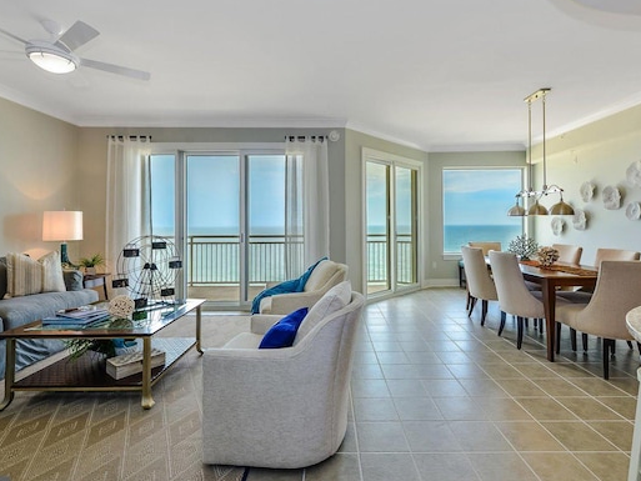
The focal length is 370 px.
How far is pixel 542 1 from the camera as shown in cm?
247

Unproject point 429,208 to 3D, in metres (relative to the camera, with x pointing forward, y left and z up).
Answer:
(7.09, -2.07, 0.62)

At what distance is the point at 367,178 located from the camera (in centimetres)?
590

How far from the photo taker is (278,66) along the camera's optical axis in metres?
3.49

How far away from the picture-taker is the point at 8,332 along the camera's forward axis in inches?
98.8

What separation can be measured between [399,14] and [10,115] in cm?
426

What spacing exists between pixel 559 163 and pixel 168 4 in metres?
6.17

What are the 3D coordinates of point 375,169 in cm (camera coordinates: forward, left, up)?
(607, -90, 116)

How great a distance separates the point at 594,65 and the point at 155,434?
4.68m

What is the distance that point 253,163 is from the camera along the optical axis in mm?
5305

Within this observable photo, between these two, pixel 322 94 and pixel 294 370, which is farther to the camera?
pixel 322 94

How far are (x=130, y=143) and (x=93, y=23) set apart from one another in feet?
8.20

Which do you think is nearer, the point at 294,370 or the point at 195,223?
the point at 294,370

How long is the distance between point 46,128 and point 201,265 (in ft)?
8.93

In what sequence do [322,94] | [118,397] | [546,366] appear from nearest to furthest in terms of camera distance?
1. [118,397]
2. [546,366]
3. [322,94]

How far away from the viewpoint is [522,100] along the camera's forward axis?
444cm

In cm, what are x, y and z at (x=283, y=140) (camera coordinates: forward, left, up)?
(525, 53, 141)

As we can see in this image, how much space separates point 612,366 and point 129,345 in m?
4.03

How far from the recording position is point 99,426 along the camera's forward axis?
89.8 inches

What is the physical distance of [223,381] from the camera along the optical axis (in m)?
1.83

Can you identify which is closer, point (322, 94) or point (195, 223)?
point (322, 94)

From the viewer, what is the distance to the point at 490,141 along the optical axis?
22.0 feet

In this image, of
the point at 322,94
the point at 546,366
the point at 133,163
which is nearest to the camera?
the point at 546,366
